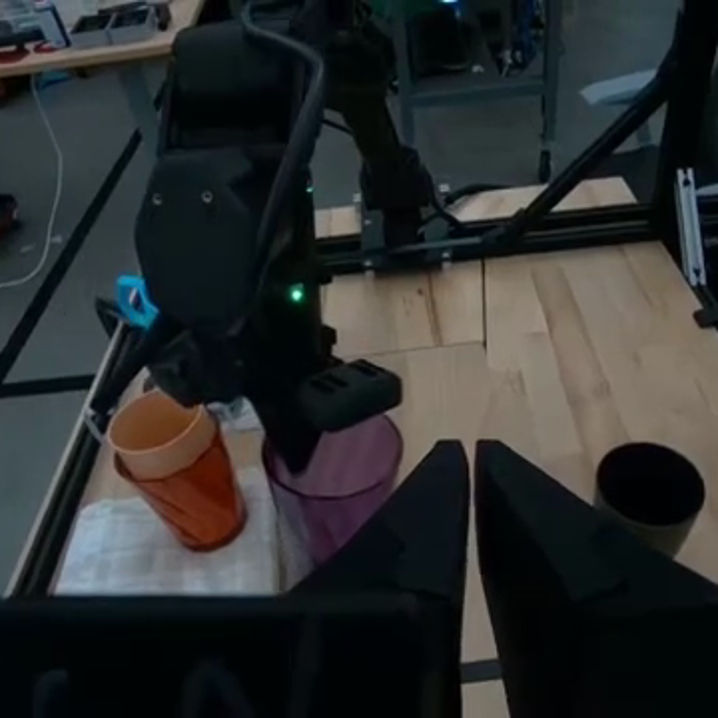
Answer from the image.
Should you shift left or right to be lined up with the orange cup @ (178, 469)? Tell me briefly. I'm going with left.
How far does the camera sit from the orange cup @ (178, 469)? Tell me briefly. Looks like 50.7 cm.
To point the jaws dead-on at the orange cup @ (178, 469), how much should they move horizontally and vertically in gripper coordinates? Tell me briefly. It's 20.2 cm to the left and 19.5 cm down.
